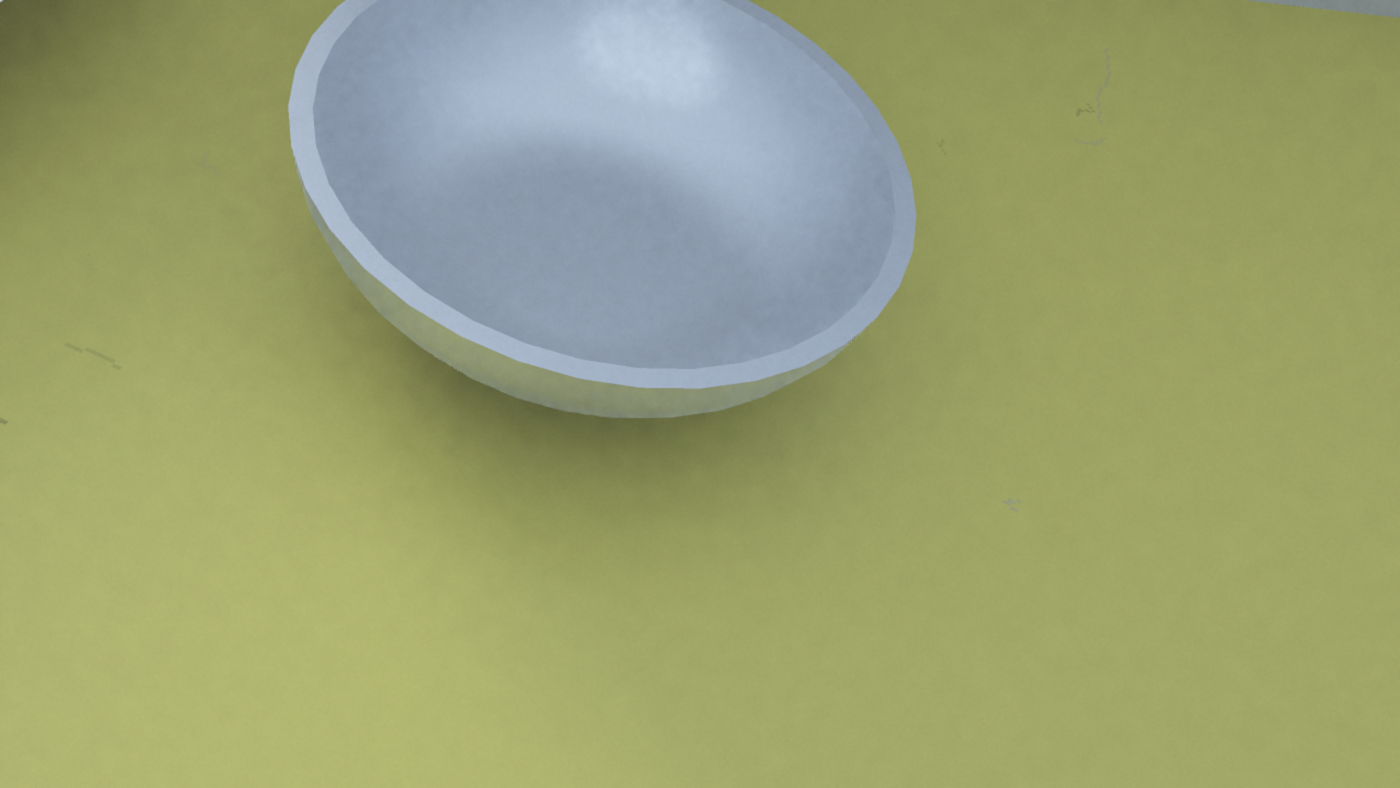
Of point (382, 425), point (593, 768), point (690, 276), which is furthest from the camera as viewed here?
point (690, 276)

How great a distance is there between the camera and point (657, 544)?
8.96 inches

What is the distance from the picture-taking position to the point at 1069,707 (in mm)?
227

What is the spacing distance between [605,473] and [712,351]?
0.024 metres

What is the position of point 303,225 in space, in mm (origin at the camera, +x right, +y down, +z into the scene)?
(-54, -23, 248)

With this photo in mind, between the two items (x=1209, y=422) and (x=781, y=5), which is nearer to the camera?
(x=1209, y=422)

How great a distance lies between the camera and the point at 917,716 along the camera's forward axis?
221mm

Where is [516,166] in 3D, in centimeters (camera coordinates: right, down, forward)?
(-2.6, -3.3, 26.0)

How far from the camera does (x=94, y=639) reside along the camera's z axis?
200mm

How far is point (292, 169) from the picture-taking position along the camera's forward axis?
0.254m

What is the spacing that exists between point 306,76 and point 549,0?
0.152 feet

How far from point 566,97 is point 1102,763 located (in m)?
0.121

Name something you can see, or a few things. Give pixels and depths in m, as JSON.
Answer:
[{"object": "bowl", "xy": [602, 194], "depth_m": 0.261}]

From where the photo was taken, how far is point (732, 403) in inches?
8.71

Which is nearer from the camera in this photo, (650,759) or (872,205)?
(650,759)

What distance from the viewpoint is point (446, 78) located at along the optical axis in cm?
25.8

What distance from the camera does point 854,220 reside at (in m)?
0.251

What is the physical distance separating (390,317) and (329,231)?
1.2 cm
